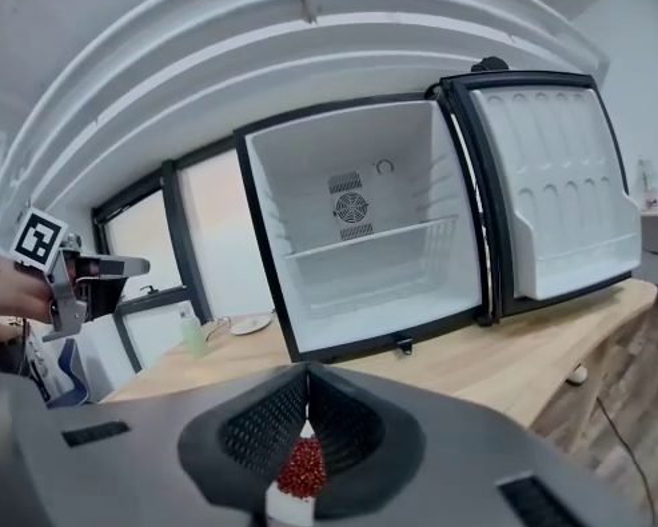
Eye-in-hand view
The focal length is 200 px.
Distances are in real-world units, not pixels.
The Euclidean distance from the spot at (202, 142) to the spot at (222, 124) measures 198 mm.
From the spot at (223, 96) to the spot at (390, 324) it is 1242 mm.
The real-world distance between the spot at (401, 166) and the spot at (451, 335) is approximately 448 mm.
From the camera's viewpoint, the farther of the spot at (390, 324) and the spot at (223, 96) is the spot at (223, 96).
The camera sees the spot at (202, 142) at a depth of 1007 mm.
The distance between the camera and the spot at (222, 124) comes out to 932 mm.
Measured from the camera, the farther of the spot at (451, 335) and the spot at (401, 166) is the spot at (401, 166).
